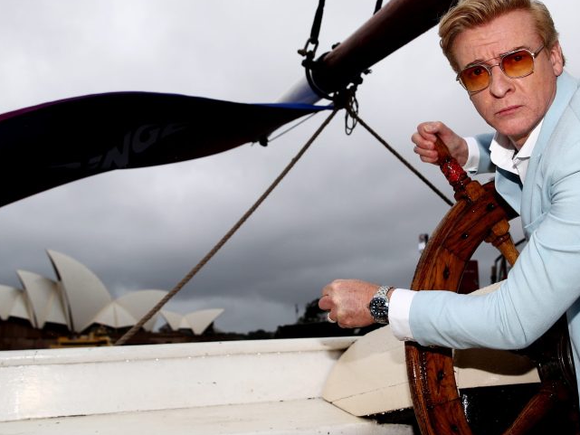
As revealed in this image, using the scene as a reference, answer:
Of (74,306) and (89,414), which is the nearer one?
(89,414)

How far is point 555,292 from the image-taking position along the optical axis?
0.75m

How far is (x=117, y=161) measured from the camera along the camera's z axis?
354 centimetres

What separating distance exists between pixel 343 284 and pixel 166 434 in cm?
63

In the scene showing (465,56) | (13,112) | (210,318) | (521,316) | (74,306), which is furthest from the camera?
(210,318)

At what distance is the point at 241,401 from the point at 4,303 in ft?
92.5

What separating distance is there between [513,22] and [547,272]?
47cm

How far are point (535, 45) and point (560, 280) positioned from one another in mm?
449

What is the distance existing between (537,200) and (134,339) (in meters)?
24.4

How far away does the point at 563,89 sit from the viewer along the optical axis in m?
0.92

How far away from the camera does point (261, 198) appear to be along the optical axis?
322 cm

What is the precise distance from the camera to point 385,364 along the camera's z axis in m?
1.34

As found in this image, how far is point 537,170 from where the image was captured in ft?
2.85

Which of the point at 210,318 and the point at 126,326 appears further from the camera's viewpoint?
the point at 210,318

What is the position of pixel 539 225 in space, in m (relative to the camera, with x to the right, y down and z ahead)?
(0.42, 0.01, 0.84)

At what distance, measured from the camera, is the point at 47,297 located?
25.5 m

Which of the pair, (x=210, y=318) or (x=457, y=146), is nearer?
(x=457, y=146)

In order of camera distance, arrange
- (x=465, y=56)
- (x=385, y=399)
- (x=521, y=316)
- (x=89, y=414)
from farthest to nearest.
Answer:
1. (x=89, y=414)
2. (x=385, y=399)
3. (x=465, y=56)
4. (x=521, y=316)

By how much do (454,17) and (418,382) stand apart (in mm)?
695

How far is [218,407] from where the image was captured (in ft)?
5.47

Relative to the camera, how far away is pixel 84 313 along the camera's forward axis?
25770mm

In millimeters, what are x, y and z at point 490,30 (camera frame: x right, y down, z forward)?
(373, -347, 930)

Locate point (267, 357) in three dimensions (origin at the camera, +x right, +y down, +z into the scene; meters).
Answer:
(-0.08, 0.52, 1.82)
